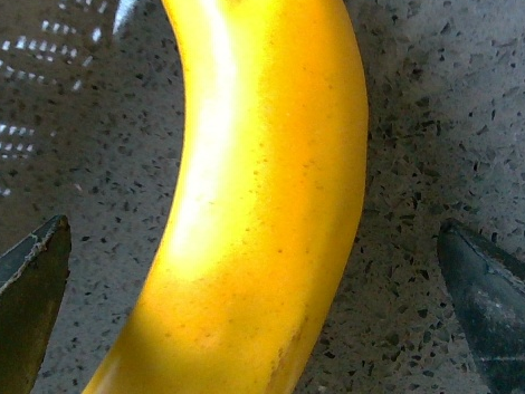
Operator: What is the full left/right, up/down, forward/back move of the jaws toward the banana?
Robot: 1 centimeter left, 0 centimeters down and 2 centimeters back in the hand's frame.
